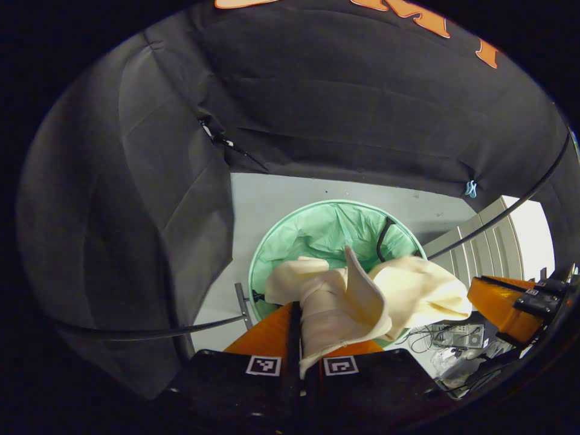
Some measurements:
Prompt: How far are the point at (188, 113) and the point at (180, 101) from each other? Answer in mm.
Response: 75 millimetres

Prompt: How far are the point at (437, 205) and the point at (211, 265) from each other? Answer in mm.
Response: 1304 millimetres

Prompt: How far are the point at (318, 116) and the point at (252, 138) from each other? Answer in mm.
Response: 311 millimetres

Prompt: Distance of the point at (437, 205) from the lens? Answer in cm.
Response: 92.6 centimetres

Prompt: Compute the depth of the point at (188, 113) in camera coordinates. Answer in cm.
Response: 57.1 centimetres

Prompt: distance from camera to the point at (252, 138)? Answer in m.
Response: 0.790 metres

